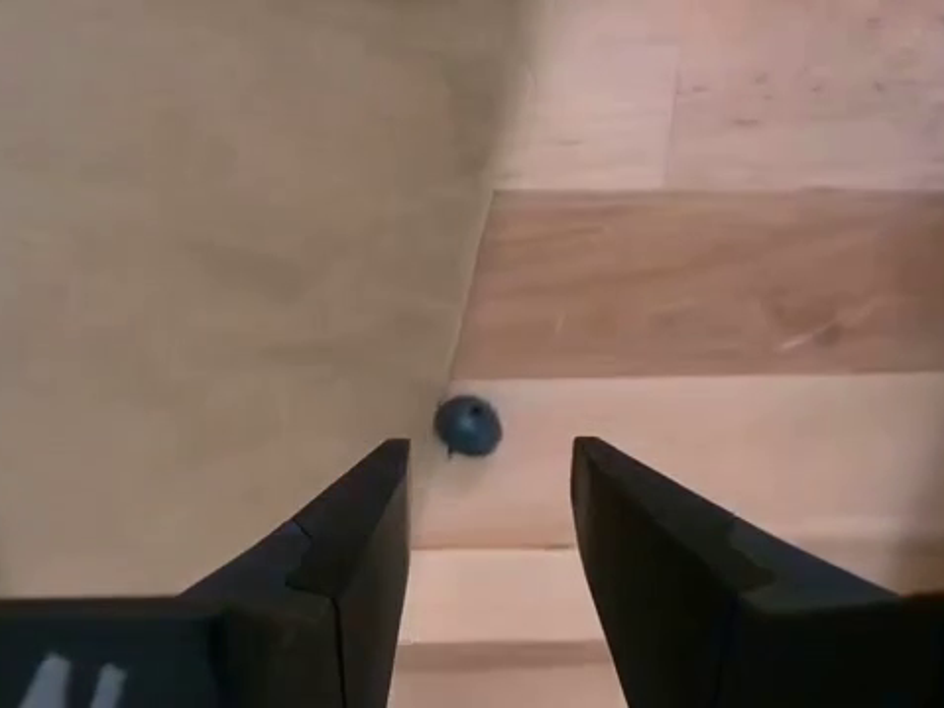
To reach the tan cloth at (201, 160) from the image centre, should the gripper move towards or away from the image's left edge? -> Towards
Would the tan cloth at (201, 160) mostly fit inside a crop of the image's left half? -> Yes
